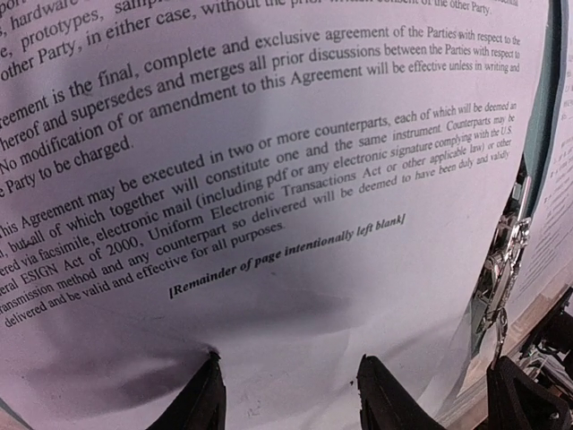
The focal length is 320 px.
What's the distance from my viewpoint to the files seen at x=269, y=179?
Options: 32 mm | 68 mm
68 mm

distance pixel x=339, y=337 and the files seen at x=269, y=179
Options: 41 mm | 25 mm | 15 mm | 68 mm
68 mm

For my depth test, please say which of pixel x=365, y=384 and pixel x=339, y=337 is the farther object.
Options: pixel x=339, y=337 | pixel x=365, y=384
pixel x=339, y=337

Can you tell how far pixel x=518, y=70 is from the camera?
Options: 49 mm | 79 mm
79 mm

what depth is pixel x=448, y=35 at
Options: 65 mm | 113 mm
65 mm

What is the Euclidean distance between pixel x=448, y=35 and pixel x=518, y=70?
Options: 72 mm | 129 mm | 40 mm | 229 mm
40 mm

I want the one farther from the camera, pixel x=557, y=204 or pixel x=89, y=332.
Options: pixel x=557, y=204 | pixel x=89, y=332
pixel x=557, y=204

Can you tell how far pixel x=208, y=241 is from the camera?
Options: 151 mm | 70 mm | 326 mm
70 mm

